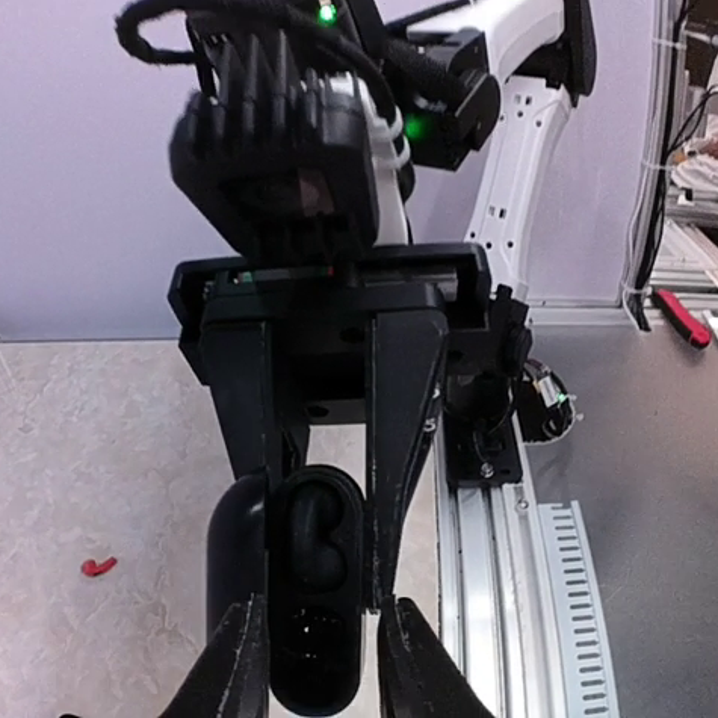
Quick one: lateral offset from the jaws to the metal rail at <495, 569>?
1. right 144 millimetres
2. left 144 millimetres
1. right 144 millimetres
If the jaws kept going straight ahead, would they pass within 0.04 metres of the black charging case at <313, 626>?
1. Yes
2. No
1. Yes
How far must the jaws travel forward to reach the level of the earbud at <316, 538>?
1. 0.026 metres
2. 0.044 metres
1. 0.026 metres
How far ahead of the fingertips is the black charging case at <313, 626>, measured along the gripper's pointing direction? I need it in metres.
0.014 metres
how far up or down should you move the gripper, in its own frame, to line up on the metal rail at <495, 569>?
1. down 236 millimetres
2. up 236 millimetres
1. down 236 millimetres
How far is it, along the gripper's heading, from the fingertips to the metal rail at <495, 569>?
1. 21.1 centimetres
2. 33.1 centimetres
1. 21.1 centimetres
